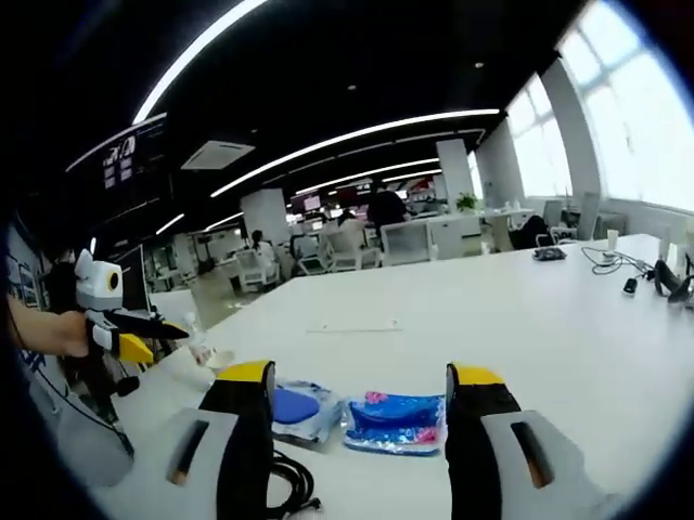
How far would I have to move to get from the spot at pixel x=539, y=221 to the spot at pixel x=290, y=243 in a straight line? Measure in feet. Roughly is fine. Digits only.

11

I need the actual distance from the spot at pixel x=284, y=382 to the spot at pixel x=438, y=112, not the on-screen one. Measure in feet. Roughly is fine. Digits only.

14

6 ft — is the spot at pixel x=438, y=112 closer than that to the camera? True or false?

False.

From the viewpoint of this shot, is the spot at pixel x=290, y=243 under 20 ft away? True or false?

True.

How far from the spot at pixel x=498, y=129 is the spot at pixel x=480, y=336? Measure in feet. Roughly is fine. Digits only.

17

